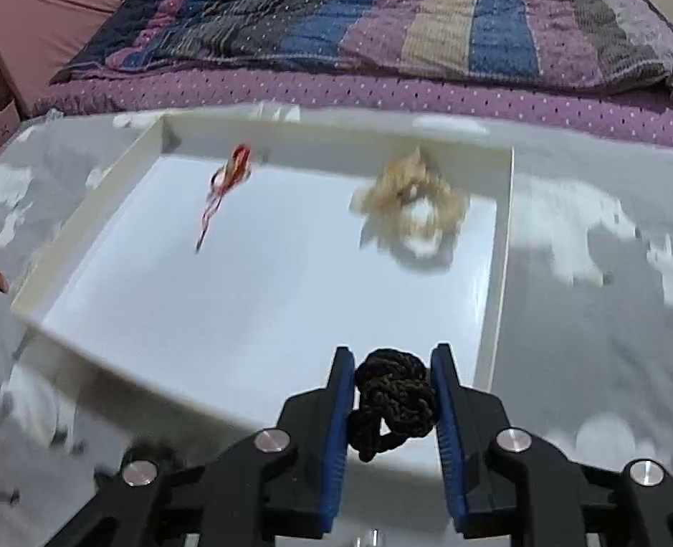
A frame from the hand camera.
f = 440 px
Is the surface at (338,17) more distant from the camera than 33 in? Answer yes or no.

yes

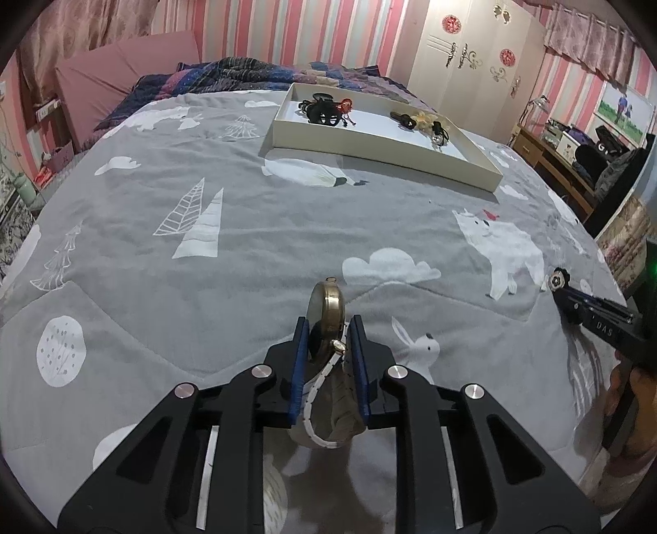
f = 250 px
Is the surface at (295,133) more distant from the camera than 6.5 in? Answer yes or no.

yes

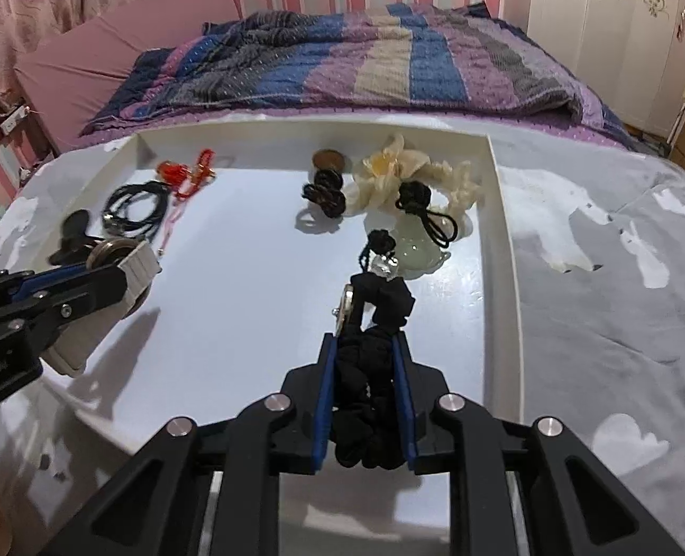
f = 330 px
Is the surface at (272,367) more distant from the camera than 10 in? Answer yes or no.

no

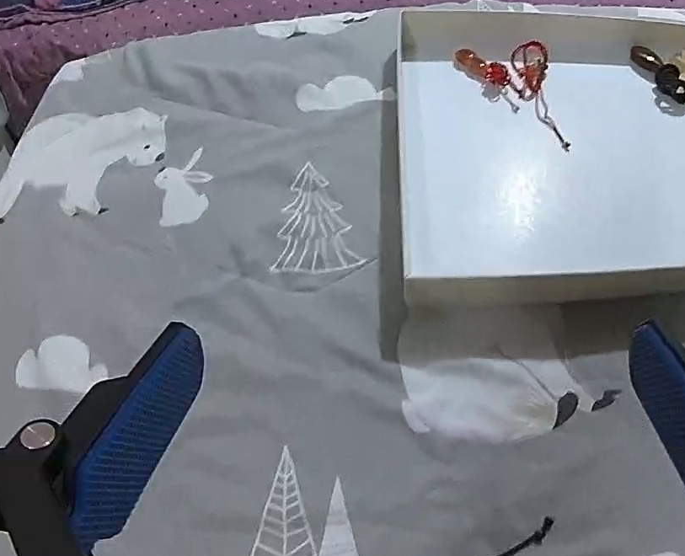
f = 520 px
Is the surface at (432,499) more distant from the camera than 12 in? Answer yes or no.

no

